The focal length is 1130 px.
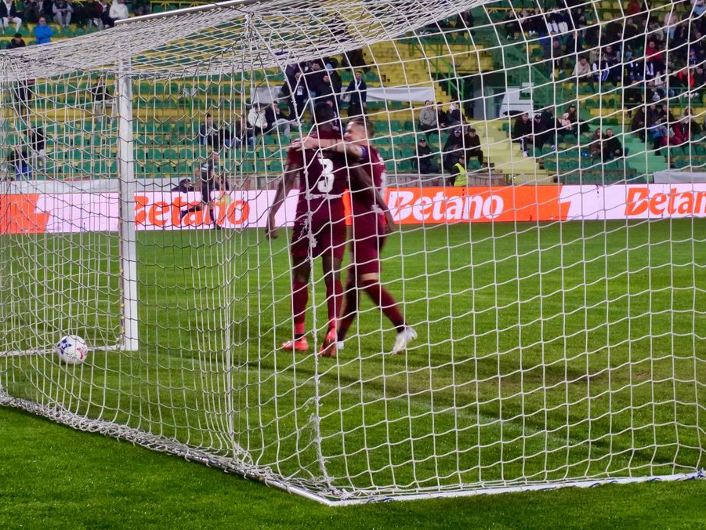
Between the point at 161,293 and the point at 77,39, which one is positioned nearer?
the point at 77,39

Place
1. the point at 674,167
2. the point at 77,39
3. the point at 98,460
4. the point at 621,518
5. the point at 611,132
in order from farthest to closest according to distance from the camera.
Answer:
the point at 674,167 > the point at 611,132 > the point at 77,39 > the point at 98,460 > the point at 621,518

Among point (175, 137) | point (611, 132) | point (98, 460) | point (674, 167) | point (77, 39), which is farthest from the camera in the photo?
point (674, 167)

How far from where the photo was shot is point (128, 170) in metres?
7.66

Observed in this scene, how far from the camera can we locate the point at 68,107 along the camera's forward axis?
8.05 meters

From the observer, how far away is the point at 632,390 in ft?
21.1

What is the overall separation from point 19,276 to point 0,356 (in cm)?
55

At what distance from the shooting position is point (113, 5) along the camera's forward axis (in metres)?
22.7

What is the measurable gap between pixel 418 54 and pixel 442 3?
17.9 meters

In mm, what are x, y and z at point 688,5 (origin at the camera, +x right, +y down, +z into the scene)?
(5739, -4432, 19457)

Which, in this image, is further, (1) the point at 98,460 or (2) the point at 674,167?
(2) the point at 674,167

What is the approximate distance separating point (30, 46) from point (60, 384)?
2024 mm

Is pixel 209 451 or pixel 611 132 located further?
pixel 611 132

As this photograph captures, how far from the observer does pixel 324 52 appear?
6.60 meters

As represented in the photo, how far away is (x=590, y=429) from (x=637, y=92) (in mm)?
17730

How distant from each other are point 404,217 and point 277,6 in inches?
602

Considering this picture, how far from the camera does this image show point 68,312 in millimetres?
7956

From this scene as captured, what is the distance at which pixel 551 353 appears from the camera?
764 cm

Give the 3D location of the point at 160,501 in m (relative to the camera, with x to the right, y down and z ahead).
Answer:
(-0.73, 0.89, 4.27)

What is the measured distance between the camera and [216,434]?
509cm

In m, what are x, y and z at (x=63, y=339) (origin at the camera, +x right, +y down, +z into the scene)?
(-1.77, 0.46, 6.91)

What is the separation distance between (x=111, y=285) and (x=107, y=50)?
4.71 metres

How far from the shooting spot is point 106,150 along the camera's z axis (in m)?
9.89
